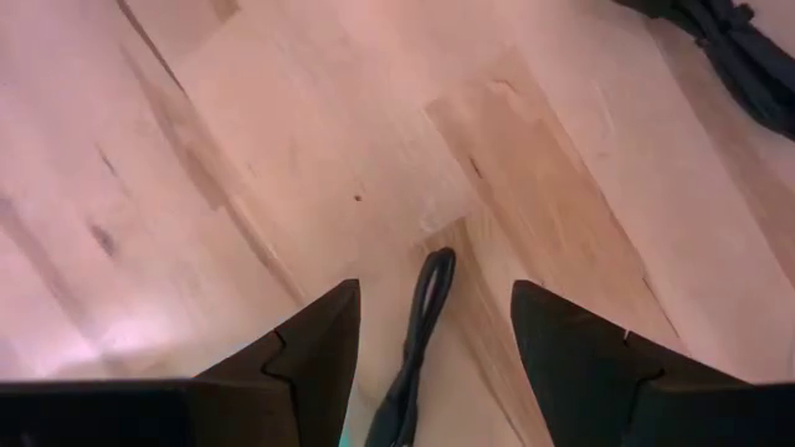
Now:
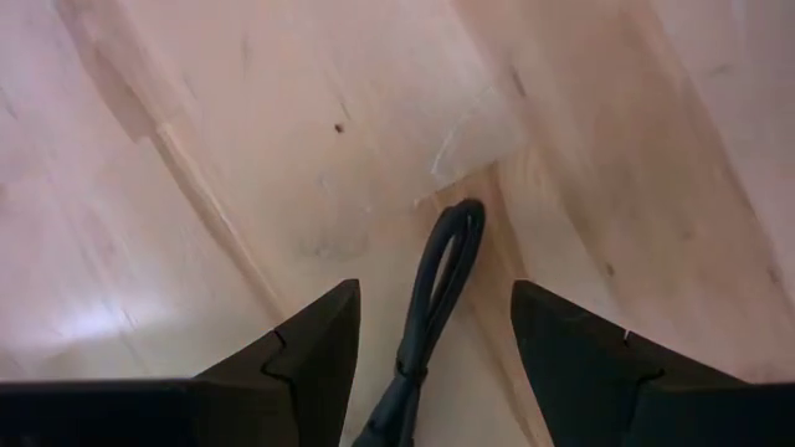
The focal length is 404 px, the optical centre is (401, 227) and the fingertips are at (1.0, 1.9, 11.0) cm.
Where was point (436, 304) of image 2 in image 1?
[427, 315]
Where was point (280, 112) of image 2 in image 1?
[316, 188]
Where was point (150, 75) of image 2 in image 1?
[225, 165]
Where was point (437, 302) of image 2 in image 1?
[428, 314]
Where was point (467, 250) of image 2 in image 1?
[445, 279]
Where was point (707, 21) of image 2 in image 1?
[592, 123]
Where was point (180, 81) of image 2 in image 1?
[246, 168]
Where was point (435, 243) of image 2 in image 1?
[425, 273]
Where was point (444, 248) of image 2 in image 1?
[430, 278]
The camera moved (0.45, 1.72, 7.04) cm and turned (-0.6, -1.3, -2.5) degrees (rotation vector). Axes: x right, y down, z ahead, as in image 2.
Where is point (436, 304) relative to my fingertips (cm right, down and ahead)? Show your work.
Match in image 1: (427, 315)
Lens distortion: small
With the camera's turn undone = (427, 315) rotated by (0.6, 1.3, 2.5) degrees = (432, 312)
Disparity in y = 312 - 304 = 8 px, too small to triangulate
Estimated depth ~ 14.1 cm
Right of the camera = (x - centre x) * depth / focal length = (436 - 401) * 14.1 / 404 = 1.2 cm
Down from the camera = (y - centre y) * depth / focal length = (304 - 227) * 14.1 / 404 = 2.7 cm
From the fingertips = (right, down, depth) - fingertips = (1.2, 2.7, 14.1) - (1.0, 1.9, 11.0) = (0.2, 0.8, 3.1) cm
Between the fingers? no
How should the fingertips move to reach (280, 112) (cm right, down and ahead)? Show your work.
Match in image 1: (316, 188)
Lens distortion: small
With the camera's turn undone = (316, 188) rotated by (0.6, 1.3, 2.5) degrees = (327, 180)
Disparity in y = 180 - 112 = 68 px
Pixels from centre = 180 - 227 = -47 px
Depth = (focal length * move down - pixels from centre * move ahead) / disparity = (404 * 1.72 - (-47) * 7.04) / 68 = (694.88 - (-330.88)) / 68 = 1025.76 / 68 = 15.1 cm
Right of the camera = (x - centre x) * depth / focal length = (280 - 401) * 15.1 / 404 = -4.5 cm
Down from the camera = (y - centre y) * depth / focal length = (112 - 227) * 15.1 / 404 = -4.3 cm
From the fingertips = (right, down, depth) - fingertips = (-4.5, -4.3, 15.1) - (1.0, 1.9, 11.0) = (-5.5, -6.2, 4.1) cm
Between the fingers? no
